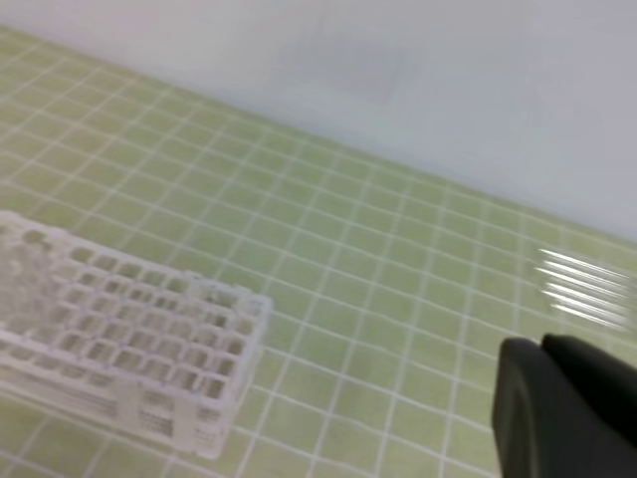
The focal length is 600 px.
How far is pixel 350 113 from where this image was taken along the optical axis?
0.717 m

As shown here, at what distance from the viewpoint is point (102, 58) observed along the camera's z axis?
0.788 meters

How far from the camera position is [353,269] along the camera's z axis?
62.0 centimetres

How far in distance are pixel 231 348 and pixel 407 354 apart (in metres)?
0.170

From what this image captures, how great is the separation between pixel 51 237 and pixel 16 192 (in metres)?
0.084

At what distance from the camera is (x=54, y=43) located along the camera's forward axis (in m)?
0.802

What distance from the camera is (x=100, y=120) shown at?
2.431 ft

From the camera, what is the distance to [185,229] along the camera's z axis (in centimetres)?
61.9

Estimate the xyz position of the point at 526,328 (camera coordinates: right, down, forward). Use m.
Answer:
(0.216, 0.071, 0.603)

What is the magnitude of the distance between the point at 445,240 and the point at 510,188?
11.3 centimetres

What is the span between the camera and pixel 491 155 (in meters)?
0.702

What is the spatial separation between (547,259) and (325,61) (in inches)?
13.23

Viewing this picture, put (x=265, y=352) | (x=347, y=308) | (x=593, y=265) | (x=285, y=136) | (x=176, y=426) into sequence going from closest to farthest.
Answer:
(x=176, y=426)
(x=265, y=352)
(x=347, y=308)
(x=593, y=265)
(x=285, y=136)

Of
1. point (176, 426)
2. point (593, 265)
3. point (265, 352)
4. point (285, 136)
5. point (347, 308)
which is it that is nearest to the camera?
point (176, 426)

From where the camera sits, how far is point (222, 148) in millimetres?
738

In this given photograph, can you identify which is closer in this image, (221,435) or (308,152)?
(221,435)

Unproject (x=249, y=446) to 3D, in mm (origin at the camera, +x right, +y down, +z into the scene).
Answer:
(-44, 142, 453)

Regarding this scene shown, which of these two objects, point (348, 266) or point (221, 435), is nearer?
point (221, 435)

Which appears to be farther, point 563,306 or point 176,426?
point 563,306

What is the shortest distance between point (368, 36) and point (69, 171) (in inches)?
13.87

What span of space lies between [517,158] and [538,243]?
0.336ft

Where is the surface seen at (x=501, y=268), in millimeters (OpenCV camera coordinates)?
(211, 13, 664)

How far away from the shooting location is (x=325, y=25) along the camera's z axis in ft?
2.150
